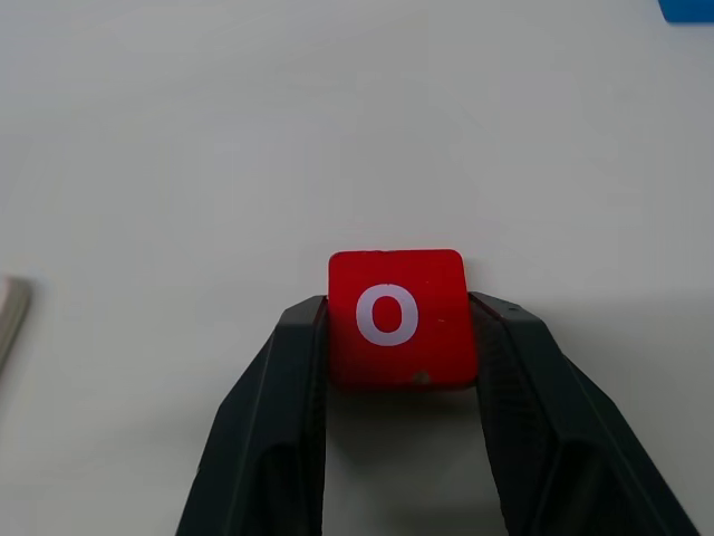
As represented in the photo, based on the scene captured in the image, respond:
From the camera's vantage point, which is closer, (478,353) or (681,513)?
(681,513)

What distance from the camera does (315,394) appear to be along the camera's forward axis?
67mm

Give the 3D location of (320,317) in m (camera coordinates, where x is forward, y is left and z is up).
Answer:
(0.083, 0.006, -0.009)

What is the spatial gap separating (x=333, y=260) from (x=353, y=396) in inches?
1.32

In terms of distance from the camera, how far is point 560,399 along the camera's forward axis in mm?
63

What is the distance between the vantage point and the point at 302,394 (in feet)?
0.211

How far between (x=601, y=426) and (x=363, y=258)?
0.181 feet

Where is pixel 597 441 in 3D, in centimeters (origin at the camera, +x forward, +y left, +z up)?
(5.9, -3.4, -2.4)

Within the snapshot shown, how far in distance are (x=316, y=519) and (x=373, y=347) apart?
3.2 centimetres

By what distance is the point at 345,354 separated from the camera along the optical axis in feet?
0.294

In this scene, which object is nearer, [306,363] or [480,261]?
[306,363]

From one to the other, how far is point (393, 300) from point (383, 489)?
0.039 meters

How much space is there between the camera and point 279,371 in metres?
0.068

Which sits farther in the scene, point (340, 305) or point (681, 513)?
point (340, 305)

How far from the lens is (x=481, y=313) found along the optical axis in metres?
0.086

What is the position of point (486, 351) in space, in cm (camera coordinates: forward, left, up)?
(8.2, -2.5, -1.5)

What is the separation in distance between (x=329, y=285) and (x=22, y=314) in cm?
8.6

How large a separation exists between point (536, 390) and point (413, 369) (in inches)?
1.09

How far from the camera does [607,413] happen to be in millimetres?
63

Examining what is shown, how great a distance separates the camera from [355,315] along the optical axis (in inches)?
3.66

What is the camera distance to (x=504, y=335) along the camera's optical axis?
74 mm
